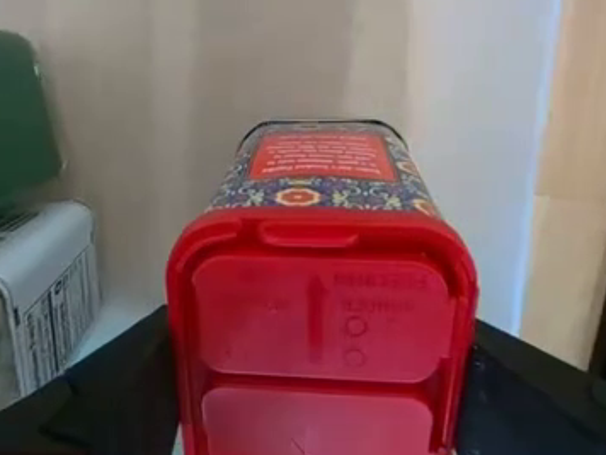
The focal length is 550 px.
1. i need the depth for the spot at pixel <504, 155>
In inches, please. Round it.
7 inches
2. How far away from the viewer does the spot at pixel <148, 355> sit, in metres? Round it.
0.08 metres
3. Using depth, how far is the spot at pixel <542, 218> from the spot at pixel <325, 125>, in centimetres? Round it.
9 centimetres
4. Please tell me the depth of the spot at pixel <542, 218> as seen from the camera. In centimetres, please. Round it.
19 centimetres
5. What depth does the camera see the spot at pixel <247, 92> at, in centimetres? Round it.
17 centimetres
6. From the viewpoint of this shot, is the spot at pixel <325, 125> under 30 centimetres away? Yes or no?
yes
